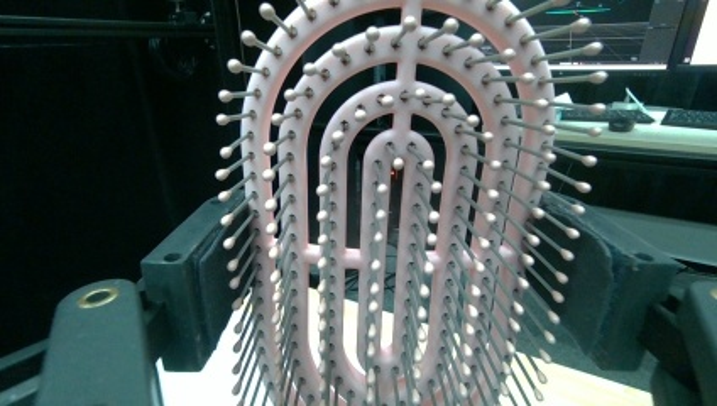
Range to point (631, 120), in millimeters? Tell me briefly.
Point (631, 120) sits about 1015mm away.

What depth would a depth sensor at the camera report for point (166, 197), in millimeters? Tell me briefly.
It's 1273mm away.

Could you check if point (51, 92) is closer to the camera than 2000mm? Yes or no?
Yes

